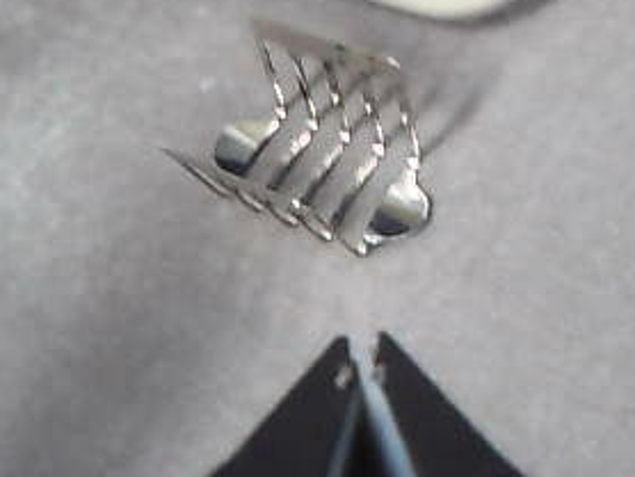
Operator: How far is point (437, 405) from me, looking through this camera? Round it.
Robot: 11 centimetres
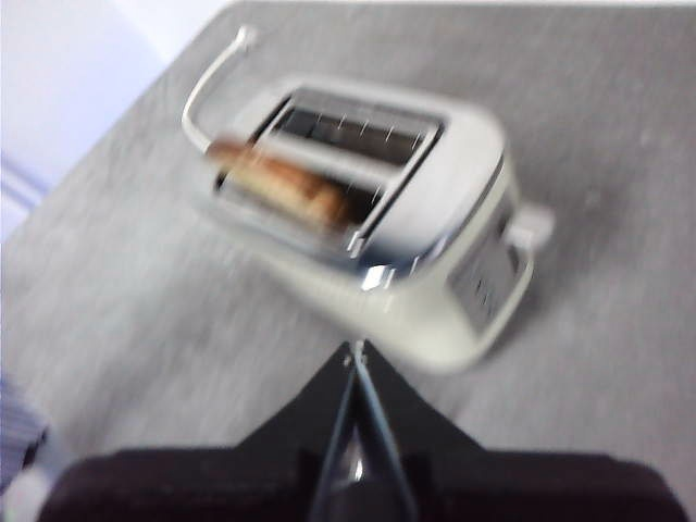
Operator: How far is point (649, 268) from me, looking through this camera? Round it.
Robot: 41 centimetres
